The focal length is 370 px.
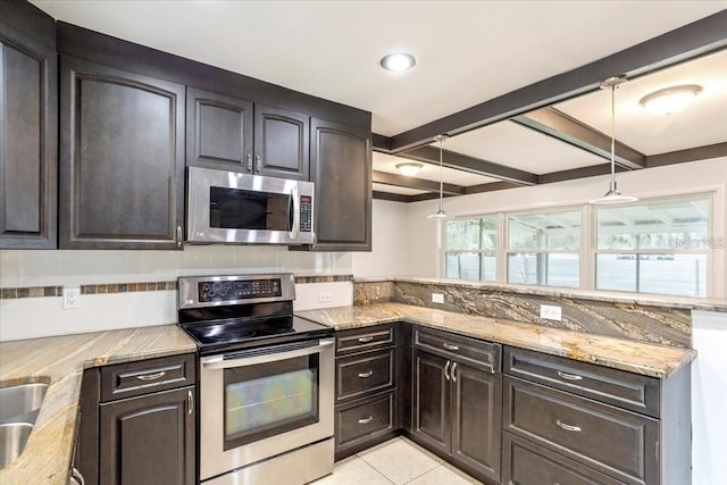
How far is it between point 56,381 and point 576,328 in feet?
8.59

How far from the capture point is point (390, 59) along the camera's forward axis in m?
1.97

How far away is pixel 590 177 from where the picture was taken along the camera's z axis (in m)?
4.66

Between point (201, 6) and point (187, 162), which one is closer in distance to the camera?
point (201, 6)

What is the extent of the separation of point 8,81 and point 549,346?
271 centimetres

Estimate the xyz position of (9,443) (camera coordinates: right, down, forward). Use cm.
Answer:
(-122, 69, 127)

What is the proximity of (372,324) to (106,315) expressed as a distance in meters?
1.62

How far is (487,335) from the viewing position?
7.10 feet

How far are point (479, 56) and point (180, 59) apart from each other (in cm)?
162

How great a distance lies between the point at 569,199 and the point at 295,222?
13.2 ft

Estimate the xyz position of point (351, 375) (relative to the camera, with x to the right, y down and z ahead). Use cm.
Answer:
(-8, 89, 247)

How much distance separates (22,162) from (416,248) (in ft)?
20.5

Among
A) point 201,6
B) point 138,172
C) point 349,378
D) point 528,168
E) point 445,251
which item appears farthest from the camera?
point 445,251

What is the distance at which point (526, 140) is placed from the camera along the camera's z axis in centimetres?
357

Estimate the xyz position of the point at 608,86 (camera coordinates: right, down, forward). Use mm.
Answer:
(1307, -831, 1970)

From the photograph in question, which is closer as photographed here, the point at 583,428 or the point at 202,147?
the point at 583,428

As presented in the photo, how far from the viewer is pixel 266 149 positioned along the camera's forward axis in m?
2.35

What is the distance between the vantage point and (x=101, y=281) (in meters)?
2.16

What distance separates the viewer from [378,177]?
4910 millimetres

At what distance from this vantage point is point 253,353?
79.0 inches

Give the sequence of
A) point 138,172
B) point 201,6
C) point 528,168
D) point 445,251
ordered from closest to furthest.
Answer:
point 201,6, point 138,172, point 528,168, point 445,251

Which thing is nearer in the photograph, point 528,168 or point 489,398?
point 489,398

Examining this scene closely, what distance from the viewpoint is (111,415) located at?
166 cm
